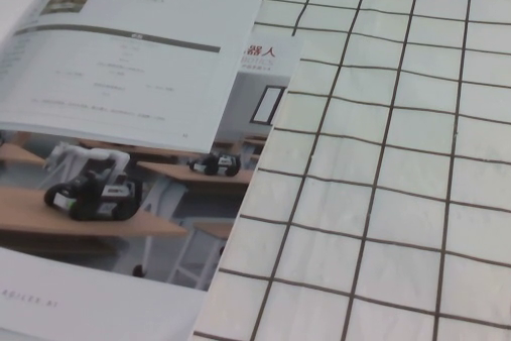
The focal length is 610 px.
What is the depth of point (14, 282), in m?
0.355
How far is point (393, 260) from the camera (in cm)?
36.5
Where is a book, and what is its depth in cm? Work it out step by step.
Position in the image: (132, 28)
Edges: (24, 19), (245, 47)
Apparent span = √((245 - 24)² + (47 - 19)²) = 223 px
Actual span ≈ 19.6 cm
Depth = focal length × actual span / apparent span = 610 × 19.6 / 223 = 53.6 cm
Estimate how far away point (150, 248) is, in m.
0.371
